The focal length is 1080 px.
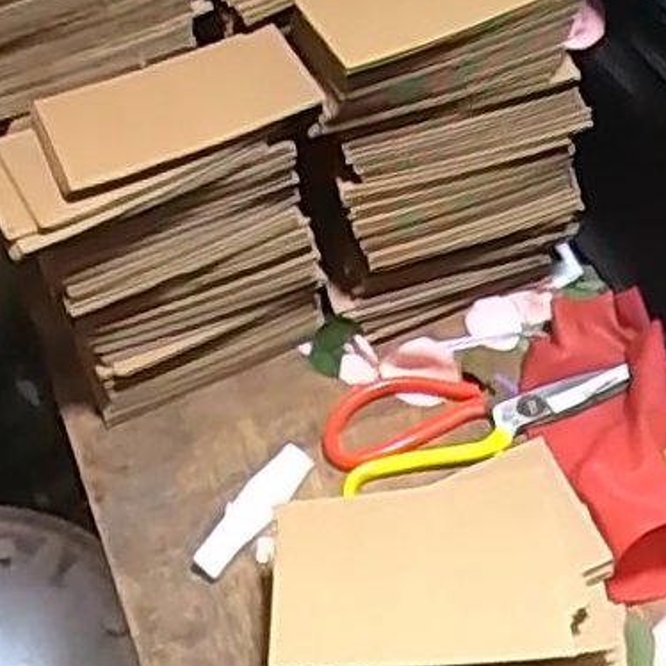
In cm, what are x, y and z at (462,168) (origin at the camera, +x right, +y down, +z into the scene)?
(7.4, -9.5, 61.6)

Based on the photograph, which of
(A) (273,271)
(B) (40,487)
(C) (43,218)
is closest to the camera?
(C) (43,218)

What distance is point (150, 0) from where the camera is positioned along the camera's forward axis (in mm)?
583

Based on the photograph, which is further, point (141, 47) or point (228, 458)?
point (228, 458)

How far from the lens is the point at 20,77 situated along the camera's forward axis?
0.59m

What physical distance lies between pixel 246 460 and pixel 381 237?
156 mm

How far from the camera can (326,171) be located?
0.60 m

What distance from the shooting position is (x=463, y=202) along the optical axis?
0.63 metres

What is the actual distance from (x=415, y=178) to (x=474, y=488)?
0.18 m

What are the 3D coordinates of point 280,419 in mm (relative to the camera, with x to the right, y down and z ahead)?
(-32, 53, 675)

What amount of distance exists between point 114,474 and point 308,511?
16.4 cm

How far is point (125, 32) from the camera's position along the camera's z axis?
0.59 metres

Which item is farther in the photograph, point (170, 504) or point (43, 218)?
point (170, 504)

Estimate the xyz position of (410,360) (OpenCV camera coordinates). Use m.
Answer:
(0.049, 0.017, 0.676)

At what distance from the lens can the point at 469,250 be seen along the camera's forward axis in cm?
66.1

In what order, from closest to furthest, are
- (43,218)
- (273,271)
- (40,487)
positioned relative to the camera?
(43,218)
(273,271)
(40,487)

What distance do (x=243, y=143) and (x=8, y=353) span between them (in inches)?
48.65

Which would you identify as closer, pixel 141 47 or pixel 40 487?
pixel 141 47

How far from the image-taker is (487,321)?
2.314 ft

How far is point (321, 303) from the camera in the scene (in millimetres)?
681

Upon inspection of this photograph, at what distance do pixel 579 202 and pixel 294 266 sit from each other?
18.0 cm

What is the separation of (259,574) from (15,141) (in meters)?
0.27

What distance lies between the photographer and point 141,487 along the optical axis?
2.173 feet
